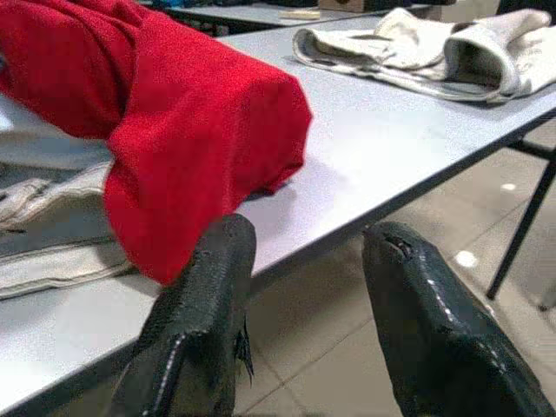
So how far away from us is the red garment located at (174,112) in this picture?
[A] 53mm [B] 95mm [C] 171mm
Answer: C
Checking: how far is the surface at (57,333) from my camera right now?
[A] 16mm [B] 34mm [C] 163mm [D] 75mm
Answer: C
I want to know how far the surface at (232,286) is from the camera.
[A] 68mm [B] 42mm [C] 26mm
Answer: A
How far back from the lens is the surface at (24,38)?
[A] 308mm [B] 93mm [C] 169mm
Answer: C
